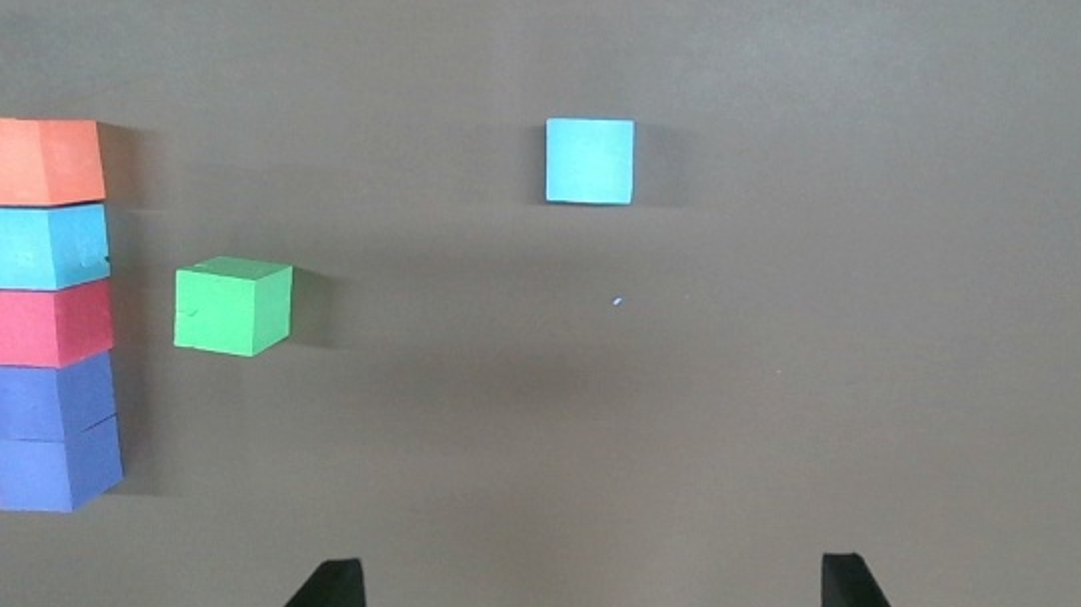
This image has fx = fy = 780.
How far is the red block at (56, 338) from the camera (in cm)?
60.8
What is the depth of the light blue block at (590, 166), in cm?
54.8
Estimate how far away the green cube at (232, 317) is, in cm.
61.4
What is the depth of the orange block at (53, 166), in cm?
57.6
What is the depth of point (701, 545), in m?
0.674
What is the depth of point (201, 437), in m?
0.661
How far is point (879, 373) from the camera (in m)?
0.640
